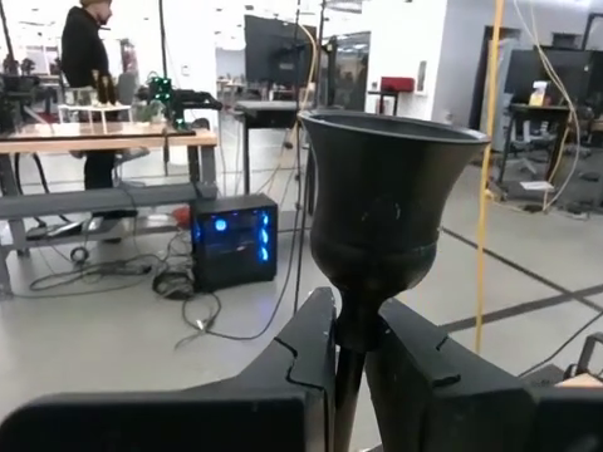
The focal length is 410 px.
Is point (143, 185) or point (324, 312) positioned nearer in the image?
point (324, 312)

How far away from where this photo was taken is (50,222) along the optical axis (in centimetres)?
259.3

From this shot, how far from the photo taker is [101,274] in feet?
8.107

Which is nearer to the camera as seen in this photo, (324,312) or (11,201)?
(324,312)

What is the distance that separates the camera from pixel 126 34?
11.806 feet

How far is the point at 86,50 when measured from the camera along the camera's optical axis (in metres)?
2.340

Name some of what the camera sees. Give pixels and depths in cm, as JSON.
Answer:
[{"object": "candle stick holder", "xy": [391, 188], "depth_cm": 7.6}]

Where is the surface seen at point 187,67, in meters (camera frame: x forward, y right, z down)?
(3.720, -1.039, -1.450)

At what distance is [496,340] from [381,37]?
4912 mm

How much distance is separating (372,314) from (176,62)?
404.2 cm

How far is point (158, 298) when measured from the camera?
2.240m

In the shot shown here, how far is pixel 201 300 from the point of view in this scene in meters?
2.225

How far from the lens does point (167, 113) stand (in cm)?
251.8

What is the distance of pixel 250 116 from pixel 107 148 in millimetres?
936

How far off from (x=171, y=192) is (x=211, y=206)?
0.801ft

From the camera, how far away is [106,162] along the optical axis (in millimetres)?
2652

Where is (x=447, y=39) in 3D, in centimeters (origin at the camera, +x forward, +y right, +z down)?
(546.5, 197.2, -251.7)

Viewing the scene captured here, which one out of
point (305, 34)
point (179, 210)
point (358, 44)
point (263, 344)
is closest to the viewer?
point (263, 344)
